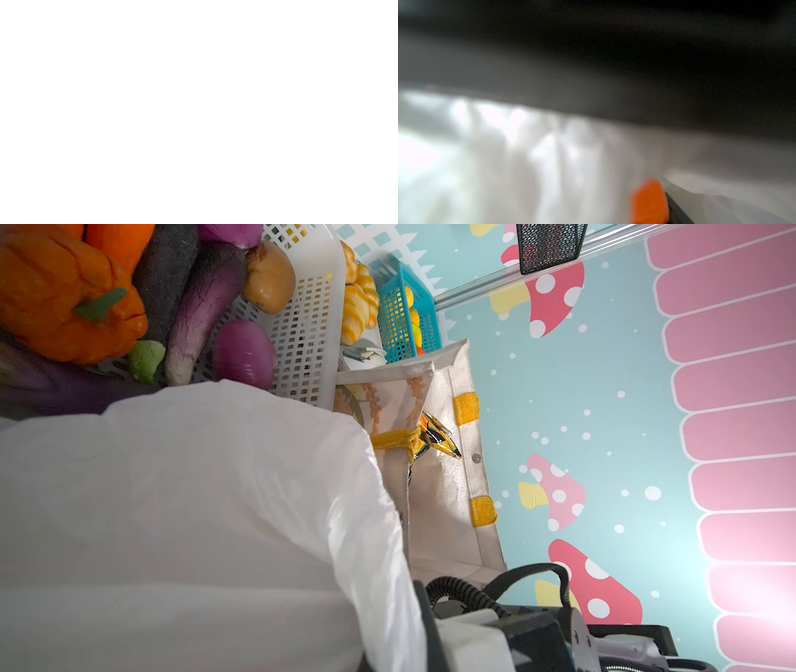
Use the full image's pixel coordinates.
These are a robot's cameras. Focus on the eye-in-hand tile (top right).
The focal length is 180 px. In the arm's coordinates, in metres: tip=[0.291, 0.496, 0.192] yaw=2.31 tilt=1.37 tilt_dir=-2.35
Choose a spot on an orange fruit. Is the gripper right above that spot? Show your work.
Orange fruit: pixel (649, 220)
Where the gripper would land: (594, 204)
Error right in the picture ~ 0.026 m
Error up in the picture ~ -0.018 m
Picture right, in the arm's axes = (cos(yaw), sin(yaw)) = (cos(2.31), sin(2.31)) = (-0.674, 0.739)
Picture up, in the arm's axes = (-sin(yaw), cos(yaw)) = (-0.739, -0.674)
Move = error right * picture right + error up * picture up = 0.026 * (-0.674, 0.739) + (-0.018) * (-0.739, -0.674) = (-0.004, 0.031) m
Goal = tip + move = (0.291, 0.496) + (-0.004, 0.031) = (0.287, 0.527) m
Distance to move = sqrt((-0.004)**2 + 0.031**2) = 0.031 m
Lined up (within 0.02 m)? 0.031 >= 0.02, so no
